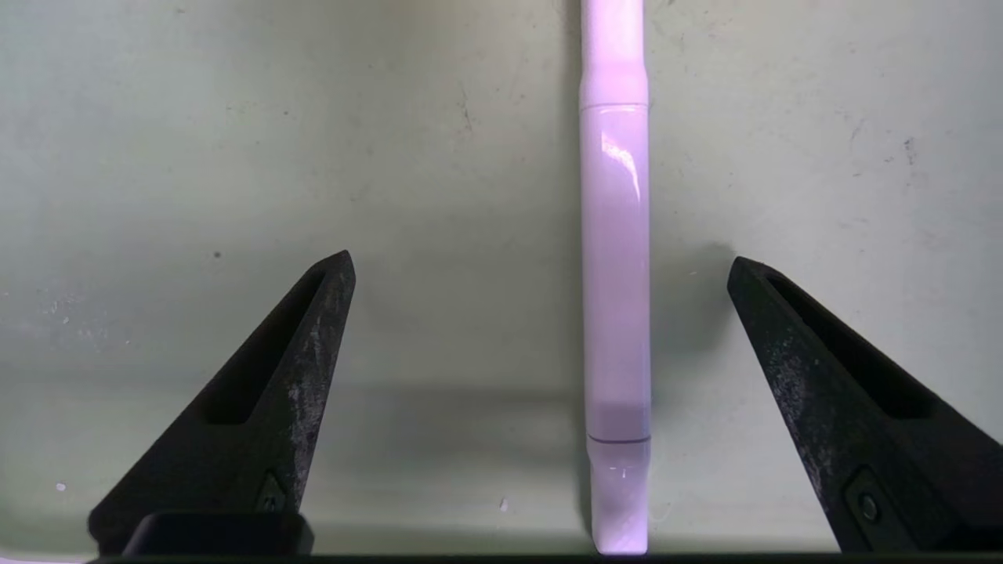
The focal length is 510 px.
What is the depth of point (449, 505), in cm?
14.5
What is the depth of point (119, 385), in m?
0.15
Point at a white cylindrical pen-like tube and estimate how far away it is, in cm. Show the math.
Location: (614, 75)
Edges: (583, 277), (648, 276)
Apparent size = √((648 − 583)² + (277 − 276)²) = 65 px
Physical size ≈ 1.5 cm
Depth = focal length × physical size ÷ apparent size = 510 × 1.5 ÷ 65 = 11.8 cm
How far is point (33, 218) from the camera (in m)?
0.14
